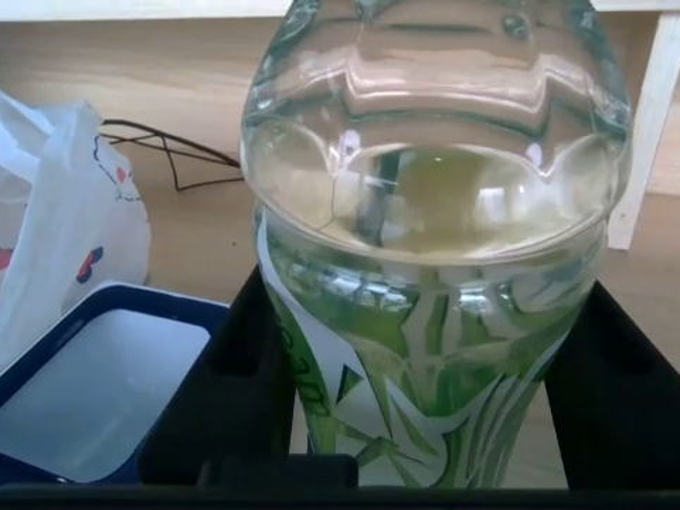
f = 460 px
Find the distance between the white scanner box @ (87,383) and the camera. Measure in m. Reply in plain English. The depth of the white scanner box @ (87,383) is 0.190 meters.
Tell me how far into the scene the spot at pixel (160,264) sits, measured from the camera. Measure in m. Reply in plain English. The camera is separated from the spot at pixel (160,264) by 0.427 meters.
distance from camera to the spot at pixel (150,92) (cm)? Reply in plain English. The camera is separated from the spot at pixel (150,92) by 57.2 centimeters.
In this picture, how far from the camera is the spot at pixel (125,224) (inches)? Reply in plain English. The spot at pixel (125,224) has a depth from the camera of 13.5 inches.
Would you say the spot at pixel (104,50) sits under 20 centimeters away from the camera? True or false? false
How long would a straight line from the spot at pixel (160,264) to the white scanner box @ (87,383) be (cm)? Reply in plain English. The straight-line distance between the spot at pixel (160,264) and the white scanner box @ (87,383) is 24.9 centimeters.
